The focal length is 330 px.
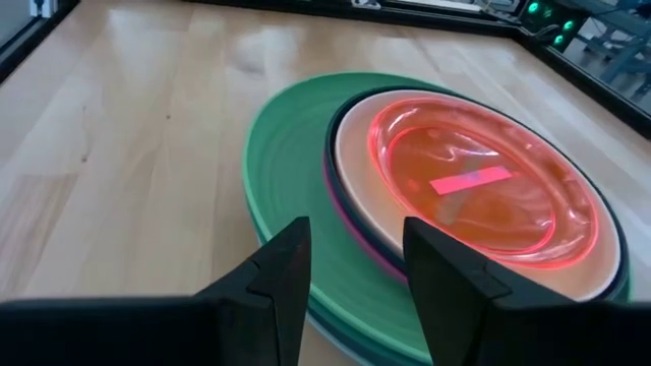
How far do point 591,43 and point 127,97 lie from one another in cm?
382.2

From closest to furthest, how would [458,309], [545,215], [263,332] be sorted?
1. [263,332]
2. [458,309]
3. [545,215]

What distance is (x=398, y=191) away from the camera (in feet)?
0.648

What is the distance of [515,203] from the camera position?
220mm

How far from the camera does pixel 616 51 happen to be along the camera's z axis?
108.87 inches

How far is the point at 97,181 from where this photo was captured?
229 mm

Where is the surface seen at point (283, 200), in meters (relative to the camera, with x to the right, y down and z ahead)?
(-0.027, 0.010, 0.207)

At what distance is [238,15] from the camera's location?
1.574 ft

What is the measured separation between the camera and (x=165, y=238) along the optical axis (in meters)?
0.206

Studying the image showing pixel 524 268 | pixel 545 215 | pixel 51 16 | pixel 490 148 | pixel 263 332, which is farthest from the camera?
pixel 51 16

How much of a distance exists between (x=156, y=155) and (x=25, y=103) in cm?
12.9

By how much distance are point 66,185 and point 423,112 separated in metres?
0.260

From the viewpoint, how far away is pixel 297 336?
0.083m

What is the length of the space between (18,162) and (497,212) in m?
0.329

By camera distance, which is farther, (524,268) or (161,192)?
(161,192)

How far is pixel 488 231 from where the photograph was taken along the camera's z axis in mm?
201

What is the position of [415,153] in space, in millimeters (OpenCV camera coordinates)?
(63, -22, 233)

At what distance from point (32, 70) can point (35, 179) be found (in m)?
0.157

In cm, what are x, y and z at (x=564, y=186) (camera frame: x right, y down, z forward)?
(16.7, 0.1, 23.1)

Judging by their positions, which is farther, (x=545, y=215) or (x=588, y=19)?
(x=588, y=19)

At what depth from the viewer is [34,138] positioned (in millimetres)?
249

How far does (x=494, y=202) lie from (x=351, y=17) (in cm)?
43.9

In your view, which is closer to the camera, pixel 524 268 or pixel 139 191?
pixel 524 268
